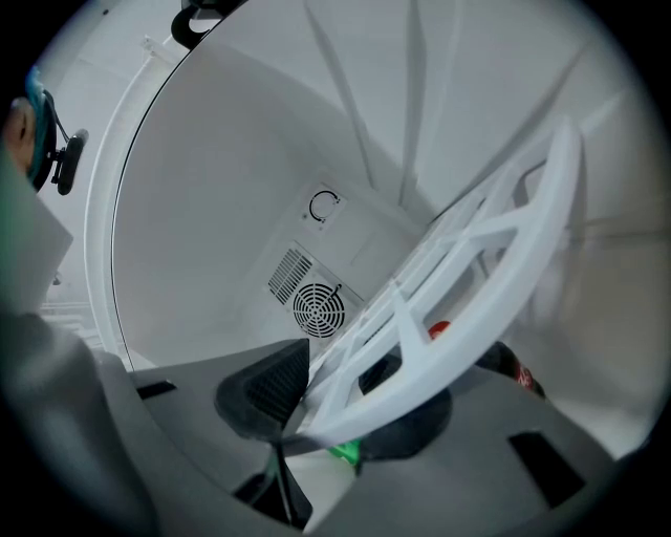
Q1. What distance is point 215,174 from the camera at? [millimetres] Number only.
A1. 114

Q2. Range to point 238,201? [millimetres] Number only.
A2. 154

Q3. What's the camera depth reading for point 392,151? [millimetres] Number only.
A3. 84

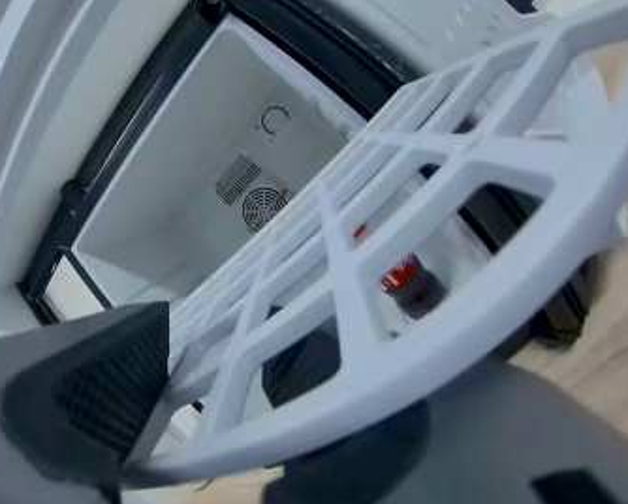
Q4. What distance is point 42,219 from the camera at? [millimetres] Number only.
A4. 936

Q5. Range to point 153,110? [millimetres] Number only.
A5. 226

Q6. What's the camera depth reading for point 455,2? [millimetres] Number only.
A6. 238

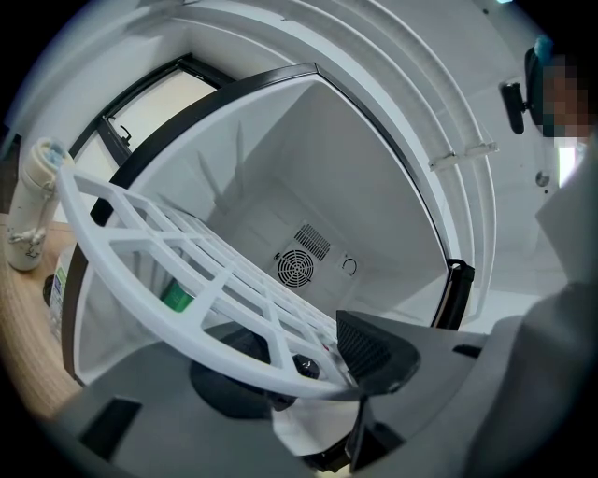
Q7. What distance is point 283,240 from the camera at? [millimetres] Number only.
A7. 289

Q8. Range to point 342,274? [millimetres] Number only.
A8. 340

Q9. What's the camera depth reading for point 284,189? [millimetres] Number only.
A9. 290

